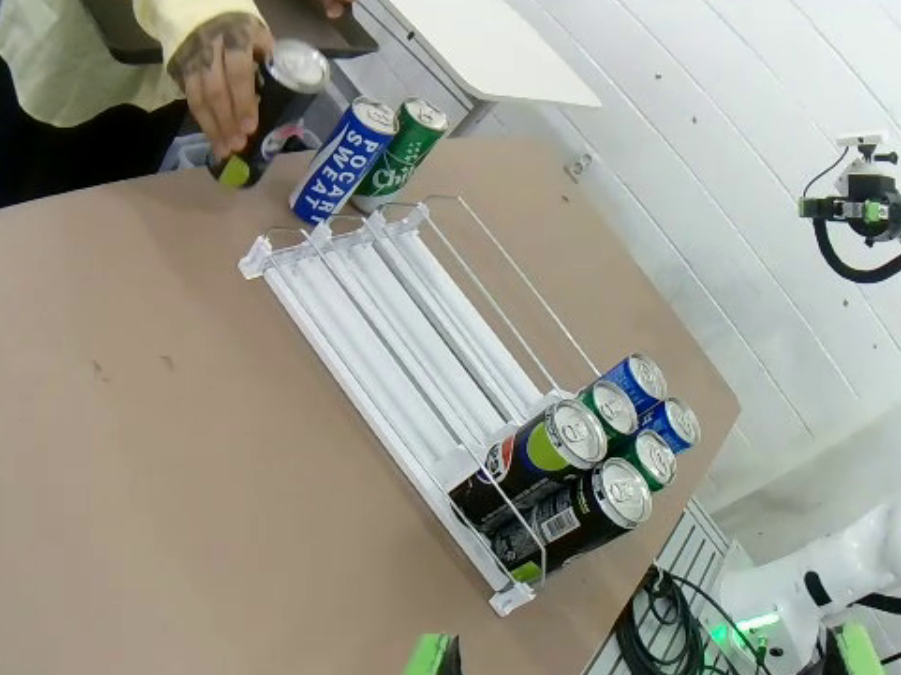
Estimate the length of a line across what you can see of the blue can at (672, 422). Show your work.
Physical size ≈ 5.6 cm
Opposite edges: (650, 408), (699, 439)
Apparent size = √((699 − 650)² + (439 − 408)²) = 58 px
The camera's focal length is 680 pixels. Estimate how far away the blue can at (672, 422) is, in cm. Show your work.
Depth = focal length × physical size ÷ apparent size = 680 × 5.6 ÷ 58 = 65.7 cm
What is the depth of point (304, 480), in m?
0.489
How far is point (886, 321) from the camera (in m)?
1.748
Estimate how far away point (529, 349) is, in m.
0.765
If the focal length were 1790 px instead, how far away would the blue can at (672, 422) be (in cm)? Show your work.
Depth = focal length × physical size ÷ apparent size = 1790 × 5.6 ÷ 58 = 172.8 cm
